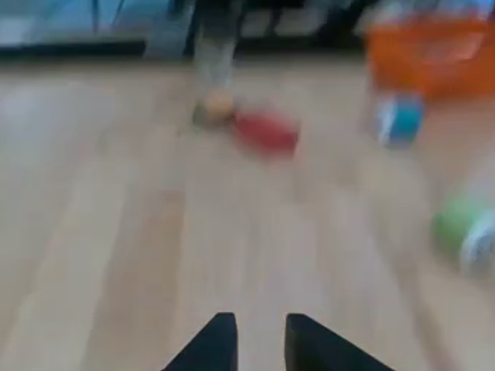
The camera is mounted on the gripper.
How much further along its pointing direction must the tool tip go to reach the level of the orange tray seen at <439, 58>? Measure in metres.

approx. 0.383 metres

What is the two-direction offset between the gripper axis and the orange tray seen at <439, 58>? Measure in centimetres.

20.1 centimetres right; 7.0 centimetres up

